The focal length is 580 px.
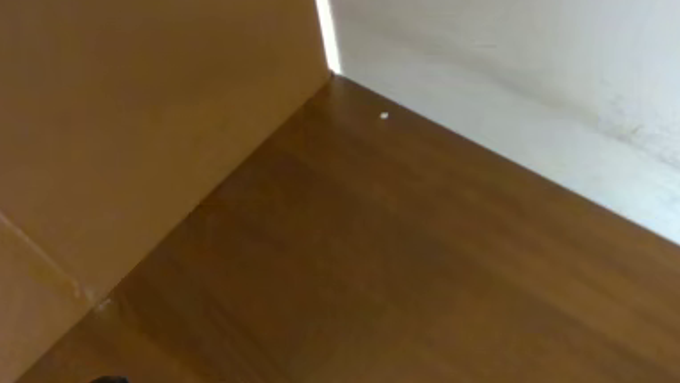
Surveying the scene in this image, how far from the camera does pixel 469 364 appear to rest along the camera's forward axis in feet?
1.917

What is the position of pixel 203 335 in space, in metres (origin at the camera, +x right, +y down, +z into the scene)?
(-0.142, 0.154, 0.642)

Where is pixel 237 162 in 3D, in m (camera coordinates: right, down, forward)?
(-0.127, -0.036, 0.767)

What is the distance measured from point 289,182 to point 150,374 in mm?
267

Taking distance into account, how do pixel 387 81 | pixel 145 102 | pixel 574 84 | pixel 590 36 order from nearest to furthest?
pixel 590 36 → pixel 574 84 → pixel 145 102 → pixel 387 81

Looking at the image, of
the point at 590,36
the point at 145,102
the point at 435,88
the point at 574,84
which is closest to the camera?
the point at 590,36

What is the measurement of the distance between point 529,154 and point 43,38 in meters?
0.513

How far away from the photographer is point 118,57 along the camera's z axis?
0.575 m

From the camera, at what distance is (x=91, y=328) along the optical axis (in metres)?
0.664

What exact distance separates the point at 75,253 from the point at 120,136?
0.131 meters

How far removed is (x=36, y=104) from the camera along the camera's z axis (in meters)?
0.537

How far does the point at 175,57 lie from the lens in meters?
0.626

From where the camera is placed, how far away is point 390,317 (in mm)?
624

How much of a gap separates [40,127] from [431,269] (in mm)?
404

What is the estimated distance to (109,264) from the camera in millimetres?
676

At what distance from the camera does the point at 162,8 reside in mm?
588

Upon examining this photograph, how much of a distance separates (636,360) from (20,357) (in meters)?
0.635

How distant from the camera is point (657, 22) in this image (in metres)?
0.460

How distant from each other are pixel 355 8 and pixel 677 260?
1.606ft

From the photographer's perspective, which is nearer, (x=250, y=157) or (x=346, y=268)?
(x=346, y=268)

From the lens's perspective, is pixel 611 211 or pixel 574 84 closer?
pixel 574 84

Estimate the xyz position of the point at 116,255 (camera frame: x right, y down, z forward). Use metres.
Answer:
(-0.242, 0.071, 0.680)

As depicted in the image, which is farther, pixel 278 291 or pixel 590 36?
pixel 278 291
